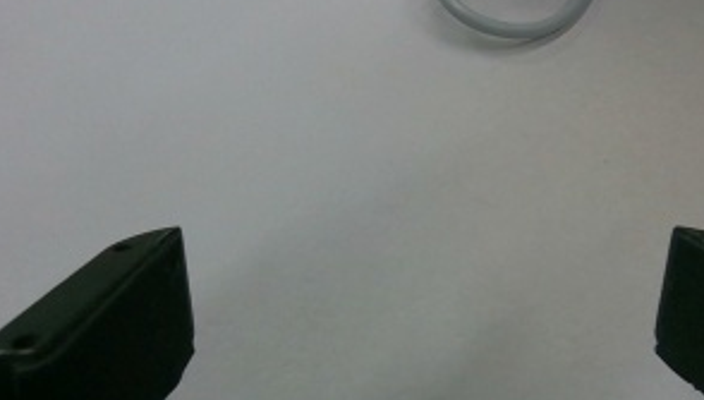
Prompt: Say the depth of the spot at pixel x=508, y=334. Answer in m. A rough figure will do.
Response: It's about 0.17 meters away.

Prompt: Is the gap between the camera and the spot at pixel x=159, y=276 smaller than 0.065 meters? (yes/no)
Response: no

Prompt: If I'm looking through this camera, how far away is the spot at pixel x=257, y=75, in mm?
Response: I'd estimate 266 millimeters.

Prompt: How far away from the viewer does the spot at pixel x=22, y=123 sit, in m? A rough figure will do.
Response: Its depth is about 0.27 meters.

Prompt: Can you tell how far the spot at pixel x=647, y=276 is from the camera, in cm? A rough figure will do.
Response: Estimated at 17 centimeters.

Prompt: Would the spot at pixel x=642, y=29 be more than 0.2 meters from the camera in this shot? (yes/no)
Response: yes

